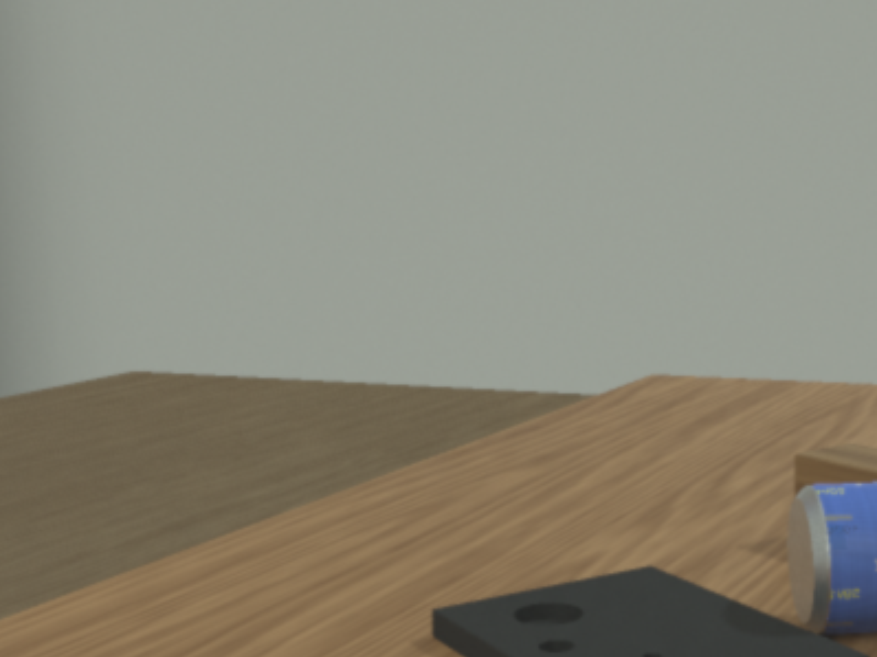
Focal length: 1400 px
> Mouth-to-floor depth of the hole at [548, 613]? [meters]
0.006
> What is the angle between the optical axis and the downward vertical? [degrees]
84
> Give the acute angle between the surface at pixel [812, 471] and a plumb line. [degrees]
1
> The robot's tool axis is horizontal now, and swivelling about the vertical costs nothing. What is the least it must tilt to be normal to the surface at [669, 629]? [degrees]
90
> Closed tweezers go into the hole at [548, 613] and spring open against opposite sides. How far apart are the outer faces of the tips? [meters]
0.025
